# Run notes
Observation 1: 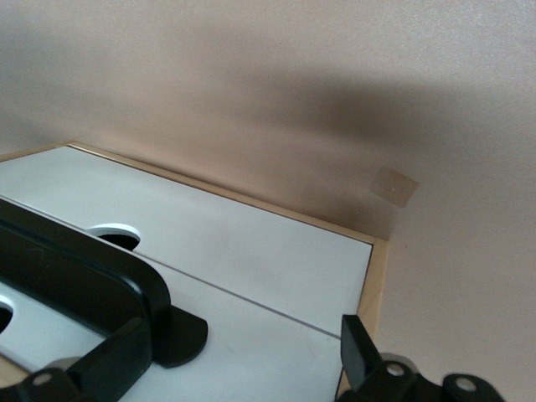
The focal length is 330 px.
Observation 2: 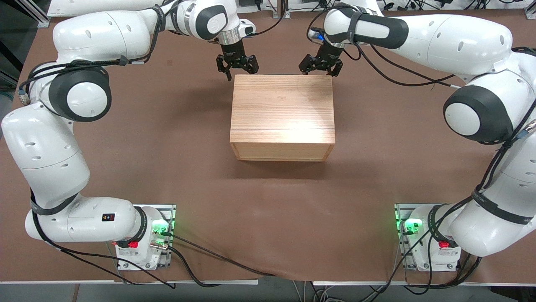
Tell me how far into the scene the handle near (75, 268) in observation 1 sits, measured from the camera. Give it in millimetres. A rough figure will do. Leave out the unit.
159

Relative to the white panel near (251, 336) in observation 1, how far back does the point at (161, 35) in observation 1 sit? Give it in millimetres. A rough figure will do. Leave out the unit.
95

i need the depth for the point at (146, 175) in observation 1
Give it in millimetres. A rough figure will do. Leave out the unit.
297

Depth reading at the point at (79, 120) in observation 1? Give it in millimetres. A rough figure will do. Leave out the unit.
334

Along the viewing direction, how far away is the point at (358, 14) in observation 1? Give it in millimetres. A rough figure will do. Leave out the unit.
205

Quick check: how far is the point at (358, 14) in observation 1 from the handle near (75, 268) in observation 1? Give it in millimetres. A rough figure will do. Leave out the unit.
221

